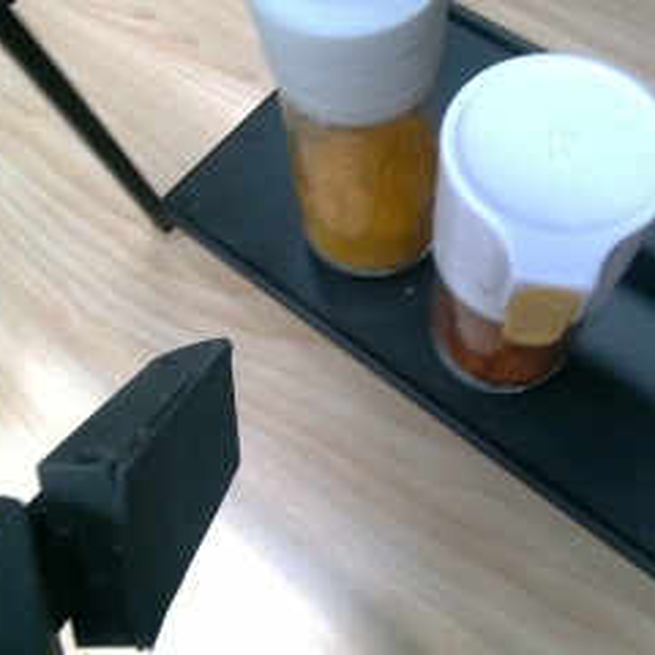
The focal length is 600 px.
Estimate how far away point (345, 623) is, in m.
0.237
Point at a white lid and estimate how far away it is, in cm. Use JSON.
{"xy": [353, 47], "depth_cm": 15.5}
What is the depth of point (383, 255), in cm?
25.6
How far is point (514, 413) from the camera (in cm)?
25.4
